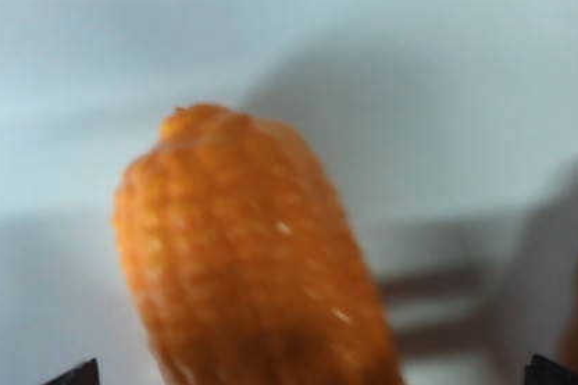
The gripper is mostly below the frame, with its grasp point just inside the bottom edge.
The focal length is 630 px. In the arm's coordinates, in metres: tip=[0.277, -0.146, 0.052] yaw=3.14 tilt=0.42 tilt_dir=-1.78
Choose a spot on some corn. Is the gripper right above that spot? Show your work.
Corn: pixel (278, 363)
Where the gripper would land: (314, 380)
Gap right in the picture: about -0.008 m
Gap up in the picture: about 0.007 m
Picture right, in the arm's axes = (cos(yaw), sin(yaw)) = (cos(3.14), sin(3.14)) = (-1.000, 0.002)
Picture up, in the arm's axes = (-sin(yaw), cos(yaw)) = (-0.002, -1.000)
Move = gap right * picture right + gap up * picture up = -0.008 * (-1.000, 0.002) + 0.007 * (-0.002, -1.000) = (0.008, -0.007) m
Goal = tip + move = (0.277, -0.146) + (0.008, -0.007) = (0.285, -0.153) m
Length of the move = sqrt(0.008^2 + (-0.007)^2) = 0.011 m
Lined up (within 0.02 m)? 0.011 < 0.02, so yes
